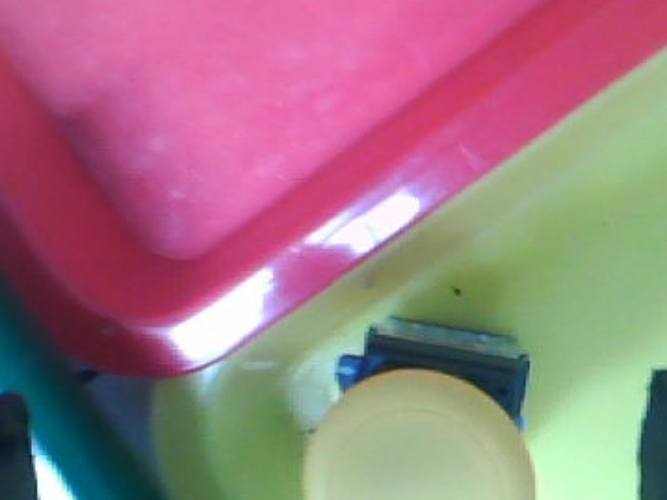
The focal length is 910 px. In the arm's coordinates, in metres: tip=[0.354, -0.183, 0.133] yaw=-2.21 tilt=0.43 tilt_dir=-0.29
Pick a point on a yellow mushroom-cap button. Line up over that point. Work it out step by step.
Yellow mushroom-cap button: at (418, 467)
Spot straight below the gripper: (386, 404)
Gap right in the image ~ 0.005 m
Gap up in the image ~ -0.010 m
Image right, in the arm's axes = (cos(yaw), sin(yaw)) = (cos(-2.21), sin(-2.21)) = (-0.597, -0.803)
Image up, in the arm's axes = (-sin(yaw), cos(yaw)) = (0.803, -0.597)
Move = gap right * image right + gap up * image up = 0.005 * (-0.597, -0.803) + (-0.010) * (0.803, -0.597) = (-0.011, 0.002) m
Target = tip + move = (0.354, -0.183) + (-0.011, 0.002) = (0.343, -0.181) m
Distance to move = sqrt((-0.011)**2 + 0.002**2) = 0.011 m
Lined up before the move (within 0.02 m)? 0.011 < 0.02, so yes
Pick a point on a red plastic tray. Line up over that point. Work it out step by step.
Red plastic tray: at (199, 32)
Spot straight below the gripper: (386, 404)
Gap right in the image ~ -0.052 m
Gap up in the image ~ 0.082 m
Image right, in the arm's axes = (cos(yaw), sin(yaw)) = (cos(-2.21), sin(-2.21)) = (-0.597, -0.803)
Image up, in the arm's axes = (-sin(yaw), cos(yaw)) = (0.803, -0.597)
Move = gap right * image right + gap up * image up = -0.052 * (-0.597, -0.803) + 0.082 * (0.803, -0.597) = (0.097, -0.007) m
Target = tip + move = (0.354, -0.183) + (0.097, -0.007) = (0.451, -0.190) m
Distance to move = sqrt(0.097**2 + (-0.007)**2) = 0.097 m
Lined up before the move (within 0.02 m)? 0.097 >= 0.02, so no
